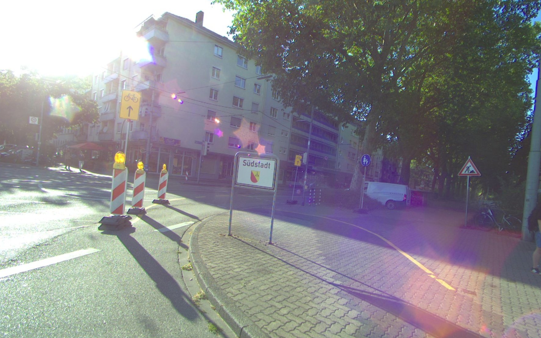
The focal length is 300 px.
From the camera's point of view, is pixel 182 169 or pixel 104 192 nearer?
pixel 104 192

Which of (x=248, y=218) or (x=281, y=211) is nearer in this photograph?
(x=248, y=218)

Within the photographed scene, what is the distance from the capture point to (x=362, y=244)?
7406 mm

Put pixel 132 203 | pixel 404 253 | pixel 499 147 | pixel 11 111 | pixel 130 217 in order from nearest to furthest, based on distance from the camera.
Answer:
pixel 404 253 → pixel 130 217 → pixel 132 203 → pixel 499 147 → pixel 11 111

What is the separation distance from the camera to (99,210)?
879 cm

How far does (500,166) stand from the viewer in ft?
60.8

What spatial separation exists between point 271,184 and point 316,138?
54.3 meters

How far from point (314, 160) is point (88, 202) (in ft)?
181

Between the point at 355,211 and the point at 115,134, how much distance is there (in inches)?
1409

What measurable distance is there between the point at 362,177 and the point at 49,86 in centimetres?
3028

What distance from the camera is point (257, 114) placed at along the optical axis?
147ft

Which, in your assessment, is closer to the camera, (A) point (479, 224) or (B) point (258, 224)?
(B) point (258, 224)

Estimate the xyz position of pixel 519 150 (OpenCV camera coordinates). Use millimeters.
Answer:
(14544, -1023, 17175)

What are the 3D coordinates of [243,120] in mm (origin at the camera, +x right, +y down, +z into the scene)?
(-3820, -6554, 43132)

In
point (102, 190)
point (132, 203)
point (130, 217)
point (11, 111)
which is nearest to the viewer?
point (130, 217)

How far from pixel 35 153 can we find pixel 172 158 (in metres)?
13.6

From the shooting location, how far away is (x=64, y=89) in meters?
30.9

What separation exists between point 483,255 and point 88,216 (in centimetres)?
1015

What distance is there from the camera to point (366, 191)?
21.9 metres

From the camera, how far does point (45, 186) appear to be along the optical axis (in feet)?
41.3

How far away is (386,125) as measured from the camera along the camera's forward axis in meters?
16.3

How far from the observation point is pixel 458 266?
611 centimetres

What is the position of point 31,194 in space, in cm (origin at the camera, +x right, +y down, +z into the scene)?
(-786, 81, 1011)
